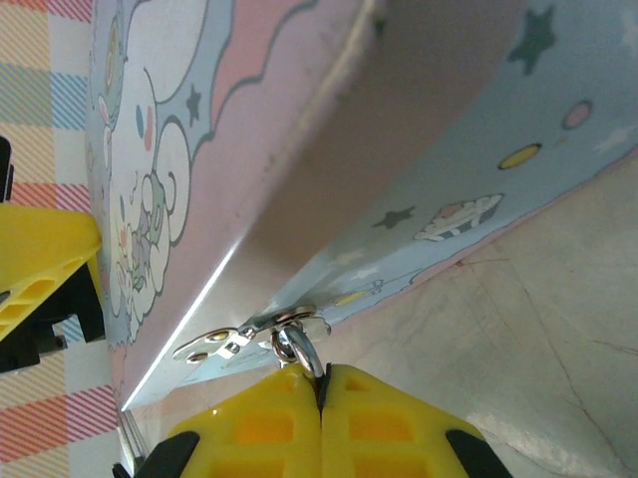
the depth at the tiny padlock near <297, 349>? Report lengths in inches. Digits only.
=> 3.5
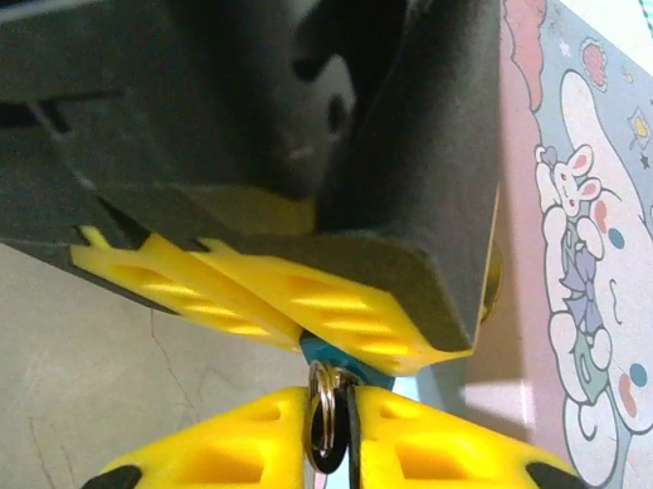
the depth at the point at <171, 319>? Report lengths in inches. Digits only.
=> 5.2
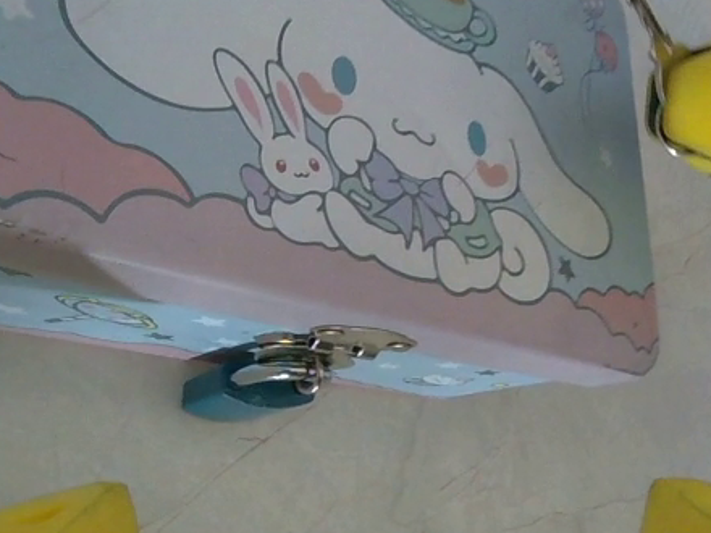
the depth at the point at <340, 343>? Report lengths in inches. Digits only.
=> 4.9
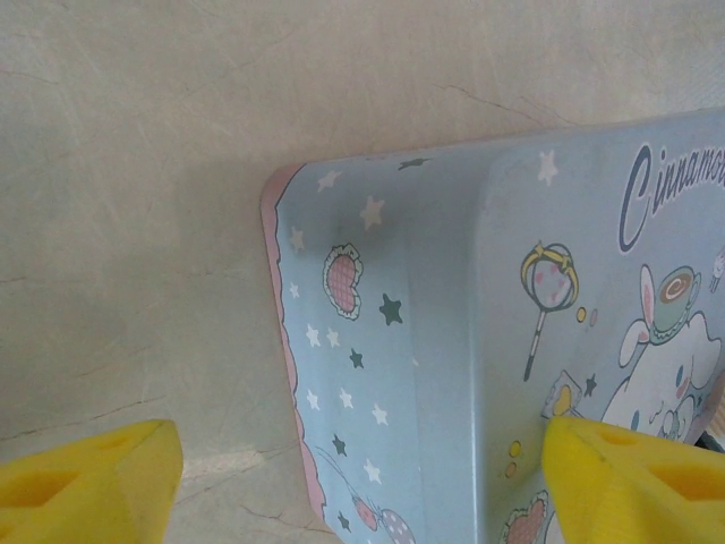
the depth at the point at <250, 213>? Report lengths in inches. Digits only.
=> 4.8
